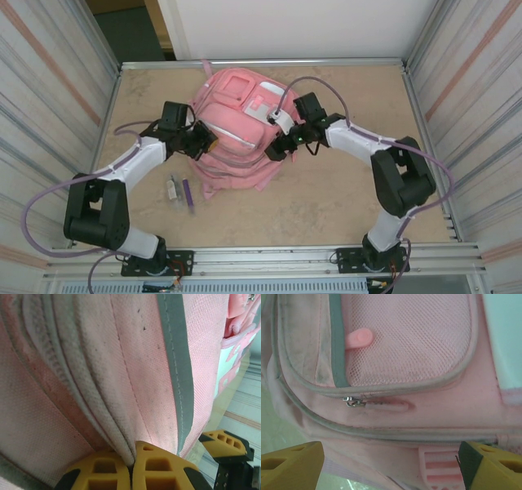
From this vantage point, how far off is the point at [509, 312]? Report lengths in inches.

4 inches

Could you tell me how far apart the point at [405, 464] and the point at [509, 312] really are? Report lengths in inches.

5 inches

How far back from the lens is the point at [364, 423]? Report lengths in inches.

5 inches

